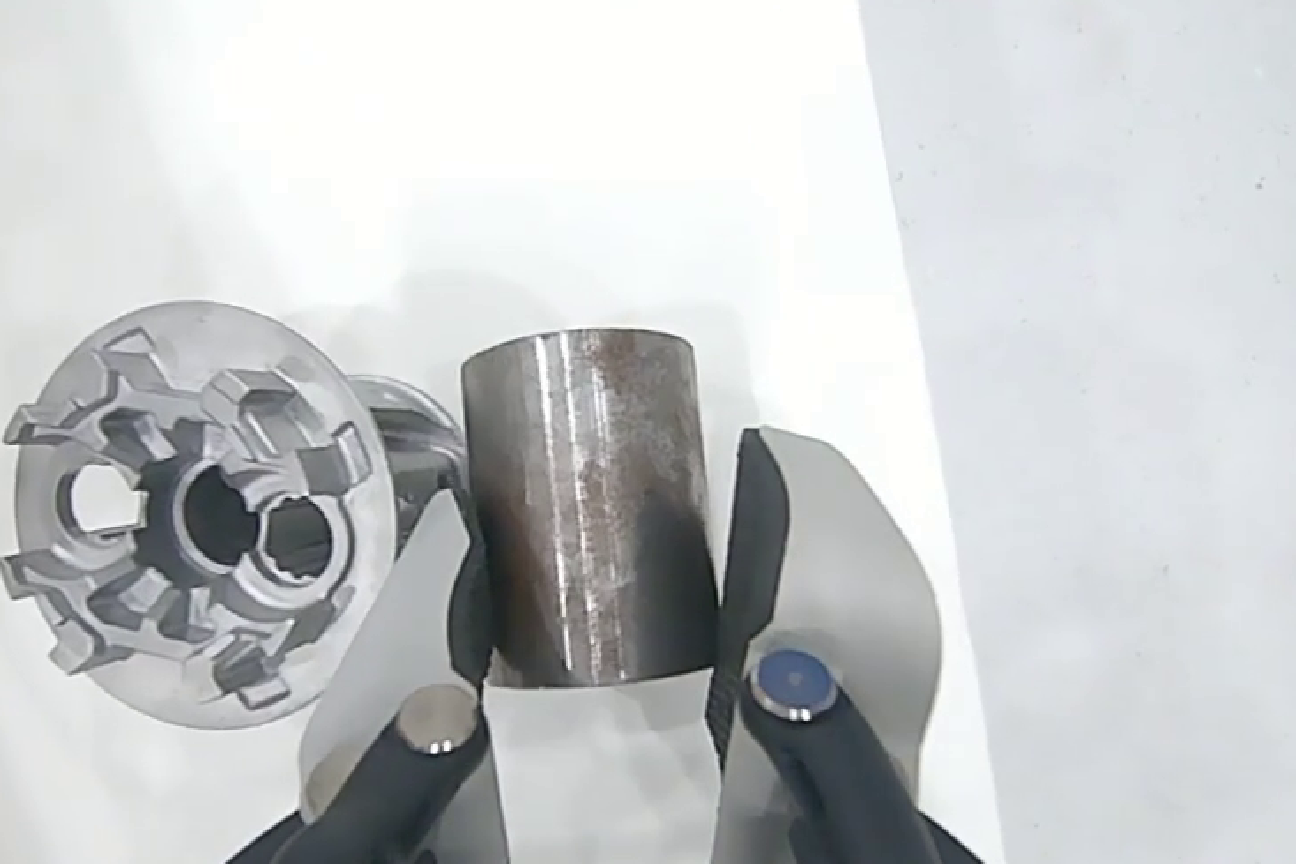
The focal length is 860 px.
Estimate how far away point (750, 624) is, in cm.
10.0
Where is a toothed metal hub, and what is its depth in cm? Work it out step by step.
Position in the image: (207, 529)
Opposite edges: (95, 681), (293, 332)
Size in the image = √((293 − 95)² + (681 − 332)²) = 401 px
True size ≈ 5.6 cm
Distance = focal length × true size ÷ size in the image = 860 × 5.6 ÷ 401 = 12.0 cm
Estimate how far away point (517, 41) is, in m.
0.155
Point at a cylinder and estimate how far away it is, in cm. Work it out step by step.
Position in the image: (584, 432)
Opposite edges: (573, 331), (608, 684)
Size in the image = √((608 − 573)² + (684 − 331)²) = 355 px
True size ≈ 4.4 cm
Distance = focal length × true size ÷ size in the image = 860 × 4.4 ÷ 355 = 10.7 cm
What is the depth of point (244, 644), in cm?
11.2
